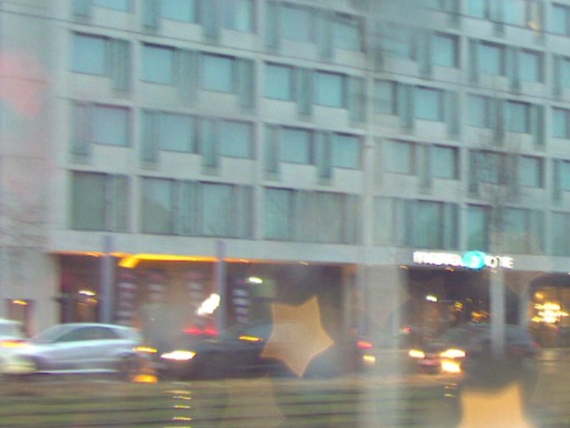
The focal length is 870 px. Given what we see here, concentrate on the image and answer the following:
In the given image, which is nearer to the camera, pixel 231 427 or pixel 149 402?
pixel 231 427

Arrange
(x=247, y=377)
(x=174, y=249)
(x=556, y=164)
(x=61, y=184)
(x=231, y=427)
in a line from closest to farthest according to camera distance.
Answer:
(x=231, y=427) < (x=247, y=377) < (x=61, y=184) < (x=174, y=249) < (x=556, y=164)

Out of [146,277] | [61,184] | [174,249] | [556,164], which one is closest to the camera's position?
[146,277]

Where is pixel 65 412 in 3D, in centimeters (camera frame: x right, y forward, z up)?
(-279, 1112, -243)

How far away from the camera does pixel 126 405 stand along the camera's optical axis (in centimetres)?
1220

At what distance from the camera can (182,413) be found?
36.7 feet

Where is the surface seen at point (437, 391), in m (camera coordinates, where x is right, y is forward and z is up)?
(2.56, 14.25, -2.84)

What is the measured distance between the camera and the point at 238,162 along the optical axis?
4056cm

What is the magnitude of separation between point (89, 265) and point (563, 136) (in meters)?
27.0

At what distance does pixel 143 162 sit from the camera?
127ft

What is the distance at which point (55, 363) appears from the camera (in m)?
24.8

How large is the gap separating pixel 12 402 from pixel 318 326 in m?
7.61

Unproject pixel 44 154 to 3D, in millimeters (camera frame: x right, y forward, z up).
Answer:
(-10222, 38532, 2375)

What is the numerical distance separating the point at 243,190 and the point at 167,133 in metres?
4.15

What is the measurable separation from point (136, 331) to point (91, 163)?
17.9 metres

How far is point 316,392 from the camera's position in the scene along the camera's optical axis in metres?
14.3

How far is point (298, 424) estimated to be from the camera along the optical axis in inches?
386

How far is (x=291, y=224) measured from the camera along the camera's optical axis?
136 ft

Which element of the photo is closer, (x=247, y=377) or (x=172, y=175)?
(x=247, y=377)

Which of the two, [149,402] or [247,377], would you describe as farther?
[247,377]

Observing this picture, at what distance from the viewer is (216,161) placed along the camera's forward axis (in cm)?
4006

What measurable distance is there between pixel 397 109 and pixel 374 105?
0.19 metres

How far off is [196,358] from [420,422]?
9908 millimetres
